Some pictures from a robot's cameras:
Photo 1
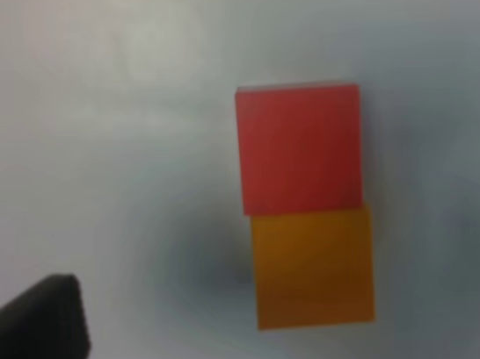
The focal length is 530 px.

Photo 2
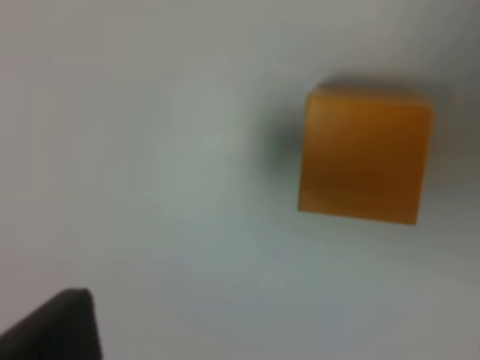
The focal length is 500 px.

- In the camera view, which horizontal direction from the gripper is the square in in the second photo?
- Right.
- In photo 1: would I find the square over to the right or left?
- Right.
